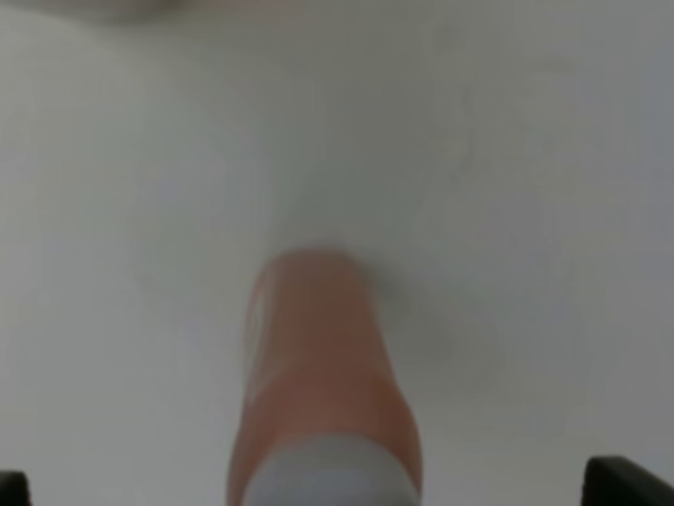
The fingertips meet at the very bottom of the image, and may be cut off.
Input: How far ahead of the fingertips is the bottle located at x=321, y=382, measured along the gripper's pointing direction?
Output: roughly 11 millimetres
